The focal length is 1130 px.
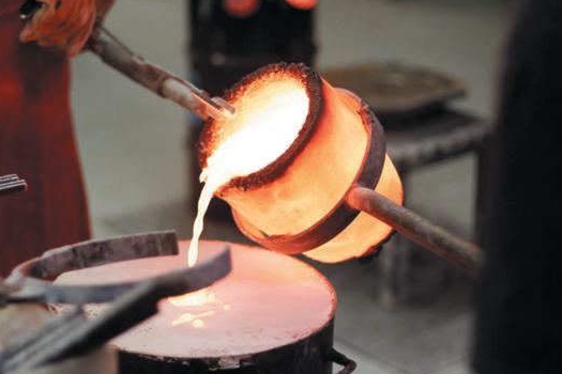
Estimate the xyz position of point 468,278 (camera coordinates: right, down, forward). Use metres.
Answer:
(0.68, 0.33, 4.16)

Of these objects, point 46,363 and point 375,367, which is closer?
point 46,363

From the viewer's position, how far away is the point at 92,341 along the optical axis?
1175mm

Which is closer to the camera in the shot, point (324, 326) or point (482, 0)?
point (324, 326)

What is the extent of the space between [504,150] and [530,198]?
0.05 m

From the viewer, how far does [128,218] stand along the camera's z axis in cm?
450

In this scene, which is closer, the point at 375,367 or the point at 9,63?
the point at 9,63

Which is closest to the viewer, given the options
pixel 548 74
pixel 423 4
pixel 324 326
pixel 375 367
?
pixel 548 74

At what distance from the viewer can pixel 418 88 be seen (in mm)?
4110

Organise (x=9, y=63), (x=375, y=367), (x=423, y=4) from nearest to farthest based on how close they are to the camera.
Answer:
(x=9, y=63), (x=375, y=367), (x=423, y=4)

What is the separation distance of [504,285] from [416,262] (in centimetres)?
319

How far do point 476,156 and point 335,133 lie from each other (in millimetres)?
2500

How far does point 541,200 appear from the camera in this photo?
3.34 ft

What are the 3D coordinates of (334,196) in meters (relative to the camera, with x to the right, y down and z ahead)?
(0.08, 0.01, 1.67)

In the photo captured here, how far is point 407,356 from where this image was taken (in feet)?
11.8

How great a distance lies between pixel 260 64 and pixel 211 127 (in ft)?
6.61

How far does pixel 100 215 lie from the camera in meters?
4.52

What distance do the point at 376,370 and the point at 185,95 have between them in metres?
1.80

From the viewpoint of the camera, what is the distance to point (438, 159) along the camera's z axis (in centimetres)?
384

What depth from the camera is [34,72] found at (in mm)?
2521

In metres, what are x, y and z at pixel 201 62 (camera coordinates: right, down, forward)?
(-0.28, -0.44, 3.98)

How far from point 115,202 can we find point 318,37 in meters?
2.60

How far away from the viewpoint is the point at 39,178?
8.48 ft
